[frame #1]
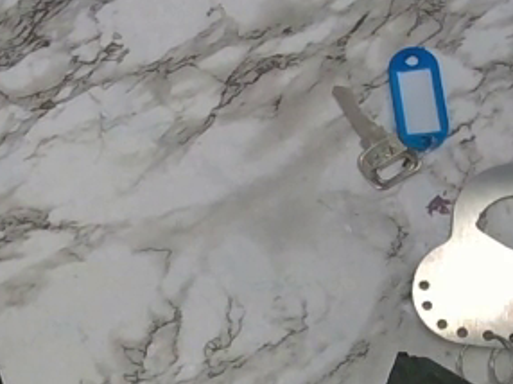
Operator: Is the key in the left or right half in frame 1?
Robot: right
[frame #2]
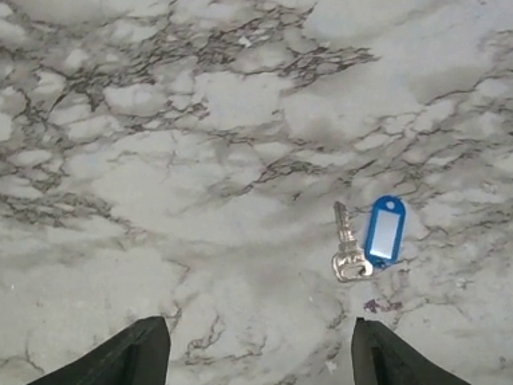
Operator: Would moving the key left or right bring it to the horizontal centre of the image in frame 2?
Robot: left
